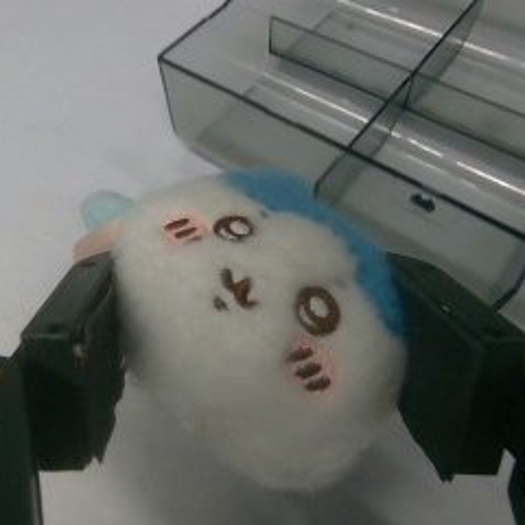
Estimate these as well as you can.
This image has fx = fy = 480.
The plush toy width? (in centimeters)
Best guess: 5.4 centimeters.
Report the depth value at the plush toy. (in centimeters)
That's 6.8 centimeters.
